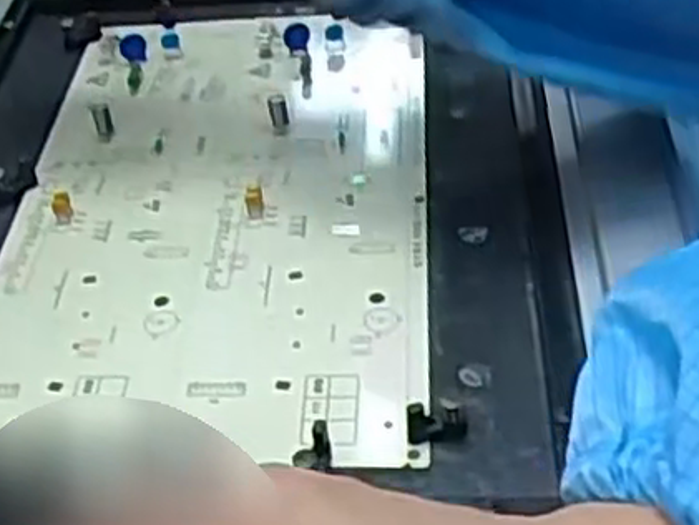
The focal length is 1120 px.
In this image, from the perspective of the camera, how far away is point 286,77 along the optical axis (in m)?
0.523

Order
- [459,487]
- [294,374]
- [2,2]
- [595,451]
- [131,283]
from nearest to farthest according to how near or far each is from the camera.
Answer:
[595,451]
[459,487]
[294,374]
[131,283]
[2,2]

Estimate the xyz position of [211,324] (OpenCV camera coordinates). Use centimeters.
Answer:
(-5.1, 2.3, 41.1)

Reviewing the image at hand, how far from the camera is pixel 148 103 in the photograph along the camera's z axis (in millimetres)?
515

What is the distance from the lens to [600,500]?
0.869ft

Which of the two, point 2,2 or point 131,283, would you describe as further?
point 2,2

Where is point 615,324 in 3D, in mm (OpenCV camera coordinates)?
(68, 16, 294)

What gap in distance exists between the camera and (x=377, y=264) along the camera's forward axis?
0.429m

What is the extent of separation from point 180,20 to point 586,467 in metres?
0.379

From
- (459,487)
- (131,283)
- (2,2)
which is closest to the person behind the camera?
(459,487)

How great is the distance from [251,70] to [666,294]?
1.013ft

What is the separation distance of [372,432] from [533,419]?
0.052 metres

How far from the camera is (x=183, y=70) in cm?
54.6

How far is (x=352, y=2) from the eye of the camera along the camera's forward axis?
0.409 metres

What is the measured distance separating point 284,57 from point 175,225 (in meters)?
0.126

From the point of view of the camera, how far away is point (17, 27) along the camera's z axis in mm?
566

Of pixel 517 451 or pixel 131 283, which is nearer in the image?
pixel 517 451

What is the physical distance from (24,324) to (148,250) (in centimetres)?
6.0

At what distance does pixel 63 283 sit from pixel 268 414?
110mm

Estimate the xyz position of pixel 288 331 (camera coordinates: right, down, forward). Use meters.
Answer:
(-0.022, 0.025, 0.407)

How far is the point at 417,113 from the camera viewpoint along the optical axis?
497 millimetres

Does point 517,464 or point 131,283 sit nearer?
point 517,464

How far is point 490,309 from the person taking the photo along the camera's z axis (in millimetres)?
414
